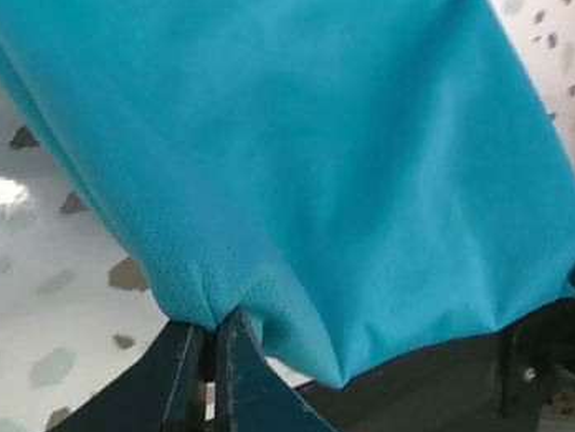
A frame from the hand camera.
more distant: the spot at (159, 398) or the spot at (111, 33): spot at (111, 33)
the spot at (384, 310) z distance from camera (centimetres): 21.5
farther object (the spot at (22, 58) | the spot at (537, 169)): spot at (537, 169)
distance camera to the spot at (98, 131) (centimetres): 16.3
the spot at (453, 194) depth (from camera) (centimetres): 24.7
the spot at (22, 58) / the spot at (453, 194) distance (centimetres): 15.8
